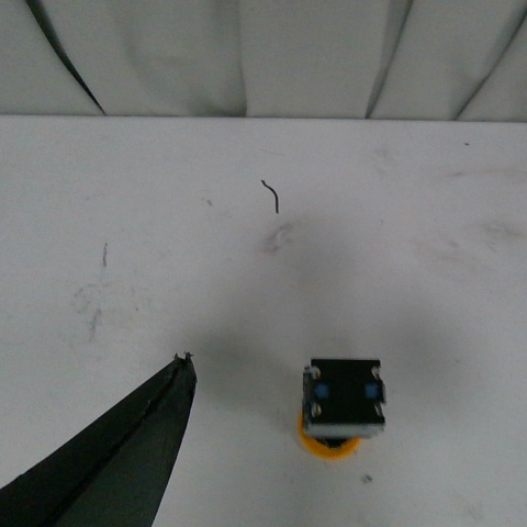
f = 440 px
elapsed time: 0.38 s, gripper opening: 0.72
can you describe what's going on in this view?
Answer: a small blocky part with a black top and an orange round bit beneath it sits on a white, scuffed surface. a dark pointed gripper finger reaches in from the lower left, and pale pleated fabric or padding runs along the top. there's also a tiny dark curved strand lying on the surface.
Tool tip moves 100 millimeters along its heading. Still short of the yellow button near (345, 404) afterwards? Answer yes or no.
Answer: no
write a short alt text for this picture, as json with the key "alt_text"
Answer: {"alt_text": "a small black part with an orange round base on a scuffed white surface, with a dark gripper tip at the lower left"}
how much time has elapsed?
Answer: 0.38 s
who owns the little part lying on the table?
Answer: the photo can't tell me who owns it.
